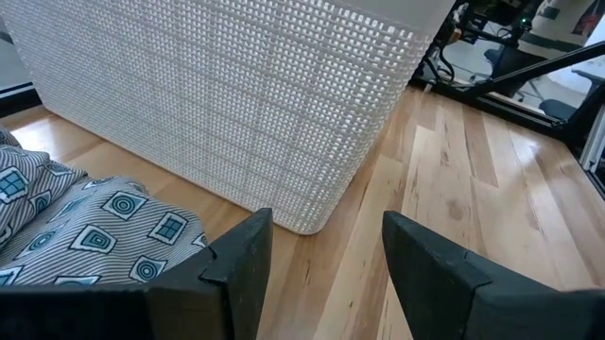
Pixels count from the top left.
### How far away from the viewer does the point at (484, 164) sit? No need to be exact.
48 cm

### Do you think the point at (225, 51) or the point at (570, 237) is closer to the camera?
the point at (225, 51)

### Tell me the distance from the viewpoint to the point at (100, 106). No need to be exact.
28 cm

